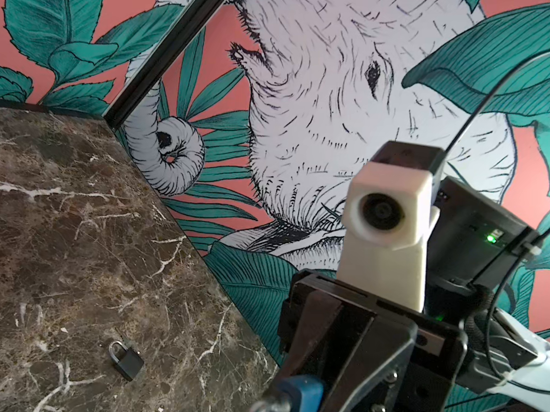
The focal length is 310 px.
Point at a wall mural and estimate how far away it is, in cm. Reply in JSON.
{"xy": [364, 65], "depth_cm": 58.6}
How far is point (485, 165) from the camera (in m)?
0.567
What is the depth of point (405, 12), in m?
0.547
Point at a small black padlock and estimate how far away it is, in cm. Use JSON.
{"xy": [126, 357], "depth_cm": 40.3}
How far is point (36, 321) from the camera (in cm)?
35.1
